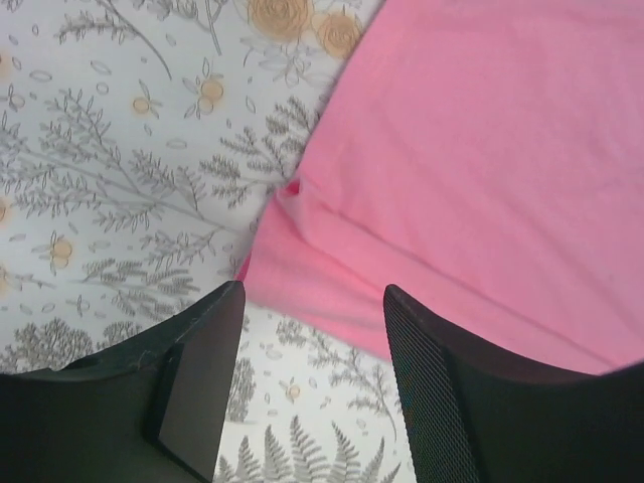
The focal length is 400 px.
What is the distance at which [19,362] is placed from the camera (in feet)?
0.776

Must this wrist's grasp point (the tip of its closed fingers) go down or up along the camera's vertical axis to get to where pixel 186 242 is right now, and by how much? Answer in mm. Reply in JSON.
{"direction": "up", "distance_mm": 20}

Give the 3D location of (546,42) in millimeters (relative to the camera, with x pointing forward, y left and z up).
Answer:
(278, -166, 144)

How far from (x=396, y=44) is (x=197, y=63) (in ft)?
0.419

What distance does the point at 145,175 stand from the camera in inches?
9.31

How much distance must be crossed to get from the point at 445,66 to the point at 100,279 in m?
0.262

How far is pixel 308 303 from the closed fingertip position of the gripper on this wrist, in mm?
121

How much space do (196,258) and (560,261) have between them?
27.4cm

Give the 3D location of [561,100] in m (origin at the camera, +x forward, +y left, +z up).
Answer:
(0.287, -0.182, 0.107)

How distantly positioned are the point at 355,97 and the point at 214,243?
13.1 cm

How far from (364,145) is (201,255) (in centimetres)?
12.8

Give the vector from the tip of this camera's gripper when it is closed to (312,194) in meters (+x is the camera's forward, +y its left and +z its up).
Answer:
(0.109, 0.000, 0.051)

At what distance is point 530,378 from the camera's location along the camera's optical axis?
0.203 feet

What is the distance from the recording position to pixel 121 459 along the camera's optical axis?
2.50 inches

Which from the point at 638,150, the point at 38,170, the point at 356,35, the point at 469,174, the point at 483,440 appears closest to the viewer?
the point at 483,440

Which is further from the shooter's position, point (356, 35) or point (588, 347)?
point (588, 347)

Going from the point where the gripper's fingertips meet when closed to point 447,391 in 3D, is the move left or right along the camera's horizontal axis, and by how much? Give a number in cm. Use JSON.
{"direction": "right", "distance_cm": 2.8}

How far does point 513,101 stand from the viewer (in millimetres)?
279

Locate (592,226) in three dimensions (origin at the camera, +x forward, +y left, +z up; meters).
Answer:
(0.308, -0.220, 0.014)

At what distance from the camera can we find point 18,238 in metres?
0.227

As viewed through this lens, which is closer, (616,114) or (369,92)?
(369,92)

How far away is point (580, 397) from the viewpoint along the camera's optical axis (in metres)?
0.043

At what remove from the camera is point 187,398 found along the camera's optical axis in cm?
8.8

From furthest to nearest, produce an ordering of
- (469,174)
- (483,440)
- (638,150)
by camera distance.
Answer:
(638,150), (469,174), (483,440)

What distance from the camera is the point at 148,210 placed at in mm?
240

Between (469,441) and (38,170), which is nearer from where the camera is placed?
(469,441)

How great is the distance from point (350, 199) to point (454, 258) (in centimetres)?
9.0
